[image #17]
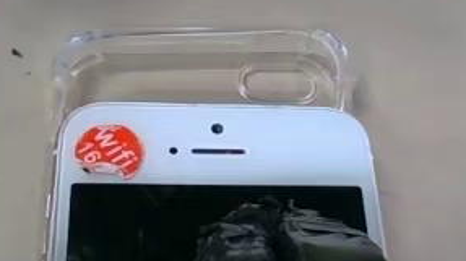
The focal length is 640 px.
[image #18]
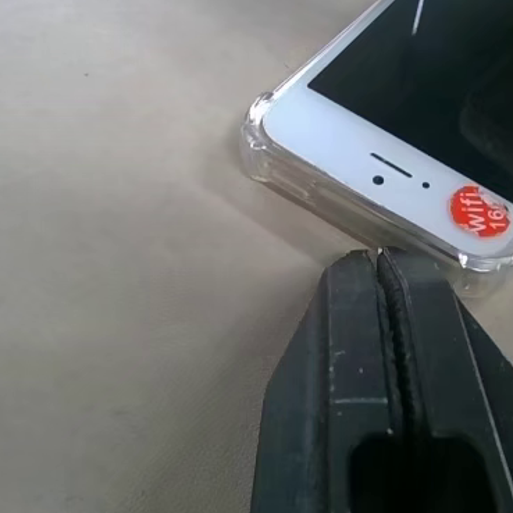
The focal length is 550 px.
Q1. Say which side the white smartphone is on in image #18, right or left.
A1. right

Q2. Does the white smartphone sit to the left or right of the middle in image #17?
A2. left

